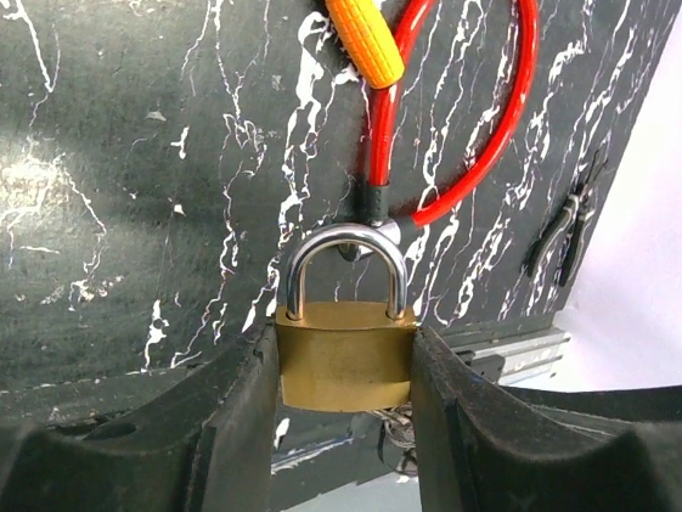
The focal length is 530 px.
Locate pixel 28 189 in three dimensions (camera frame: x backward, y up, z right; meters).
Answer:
(-0.228, 0.029, -0.134)

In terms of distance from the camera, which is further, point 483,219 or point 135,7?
point 483,219

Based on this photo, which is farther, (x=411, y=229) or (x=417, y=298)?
(x=417, y=298)

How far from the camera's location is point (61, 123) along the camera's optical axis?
8.99 inches

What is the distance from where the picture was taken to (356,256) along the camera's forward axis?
35.9cm

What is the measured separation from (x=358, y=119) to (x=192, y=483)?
11.93 inches

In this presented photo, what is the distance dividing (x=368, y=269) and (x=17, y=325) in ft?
0.77

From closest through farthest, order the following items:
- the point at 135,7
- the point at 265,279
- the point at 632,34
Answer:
the point at 135,7
the point at 265,279
the point at 632,34

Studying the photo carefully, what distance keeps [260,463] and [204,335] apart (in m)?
0.22

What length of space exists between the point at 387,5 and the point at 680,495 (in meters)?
0.34

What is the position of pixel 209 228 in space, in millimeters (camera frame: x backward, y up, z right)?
(-295, 15, -73)

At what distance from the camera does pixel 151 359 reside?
30.0cm

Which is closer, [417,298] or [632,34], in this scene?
[417,298]

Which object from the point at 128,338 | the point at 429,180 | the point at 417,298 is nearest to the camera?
the point at 128,338

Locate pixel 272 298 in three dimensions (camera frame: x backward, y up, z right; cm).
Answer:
(-34.7, -2.8, -4.4)

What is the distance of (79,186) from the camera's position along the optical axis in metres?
0.24

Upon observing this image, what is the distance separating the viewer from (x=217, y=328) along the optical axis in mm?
324

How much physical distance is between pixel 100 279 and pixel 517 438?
0.791 feet

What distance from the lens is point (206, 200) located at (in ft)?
0.94

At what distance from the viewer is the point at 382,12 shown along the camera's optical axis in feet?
1.06

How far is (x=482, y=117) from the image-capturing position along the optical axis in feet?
1.42

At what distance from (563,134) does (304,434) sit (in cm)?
39.1

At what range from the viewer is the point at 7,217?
22.7cm
